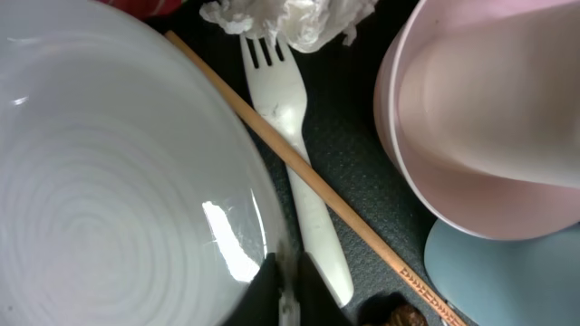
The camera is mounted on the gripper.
### Compute the norm of the vector from pixel (314,74) to pixel (106,236). (in inches) Leave out the unit.
5

### From where this photo was taken, how far away is pixel (398,255) in inches? Leave out the unit.
7

### nearer the camera? pixel (460,252) or pixel (106,236)
pixel (106,236)

### How far does pixel (528,256) lie from the point of view of this shot in inches? Leave out the unit.
5

